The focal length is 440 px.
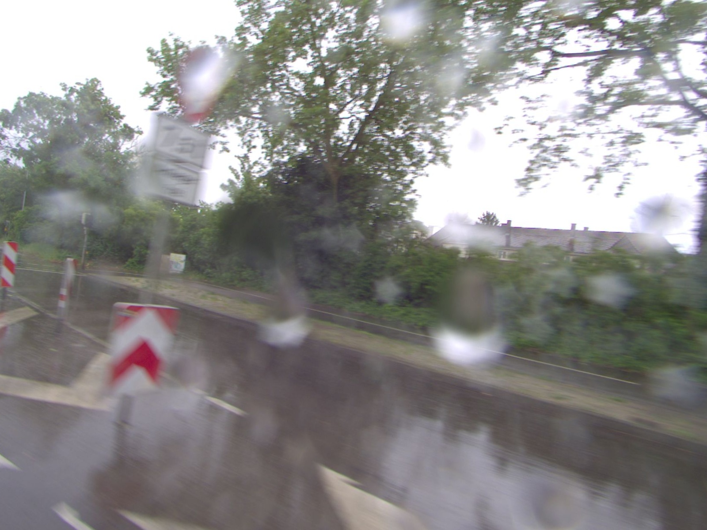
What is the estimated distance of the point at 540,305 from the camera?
12350 millimetres

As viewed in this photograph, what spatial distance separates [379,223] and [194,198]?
54.1 feet

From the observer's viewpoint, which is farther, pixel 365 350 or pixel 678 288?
pixel 678 288

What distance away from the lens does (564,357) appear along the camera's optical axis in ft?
37.2

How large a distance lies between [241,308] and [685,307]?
12271 millimetres

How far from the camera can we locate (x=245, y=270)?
2484cm

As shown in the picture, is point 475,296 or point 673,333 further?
point 475,296

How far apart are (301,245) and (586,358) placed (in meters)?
12.8

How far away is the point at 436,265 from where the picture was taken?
48.3 feet

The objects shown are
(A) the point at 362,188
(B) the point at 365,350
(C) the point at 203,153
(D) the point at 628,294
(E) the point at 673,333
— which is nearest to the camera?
(C) the point at 203,153

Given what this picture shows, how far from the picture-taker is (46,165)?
29.0 meters

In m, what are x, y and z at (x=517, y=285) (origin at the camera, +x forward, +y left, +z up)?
(12.86, -4.73, -0.57)

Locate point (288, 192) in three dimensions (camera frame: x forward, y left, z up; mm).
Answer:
(19520, 2924, 3133)

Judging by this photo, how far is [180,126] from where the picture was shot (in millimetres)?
3556

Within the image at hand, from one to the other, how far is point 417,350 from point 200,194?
7084 mm

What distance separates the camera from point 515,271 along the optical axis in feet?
43.1

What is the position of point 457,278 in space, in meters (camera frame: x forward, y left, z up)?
(14.25, -3.35, -0.42)

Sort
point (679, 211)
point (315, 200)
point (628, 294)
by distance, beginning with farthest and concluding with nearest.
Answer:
point (315, 200)
point (679, 211)
point (628, 294)

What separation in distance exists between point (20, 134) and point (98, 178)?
3836cm

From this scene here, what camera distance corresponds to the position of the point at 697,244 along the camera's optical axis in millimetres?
10435

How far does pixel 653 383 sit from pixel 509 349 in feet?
11.1

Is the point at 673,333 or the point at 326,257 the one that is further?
the point at 326,257

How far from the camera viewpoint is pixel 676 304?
10.8m
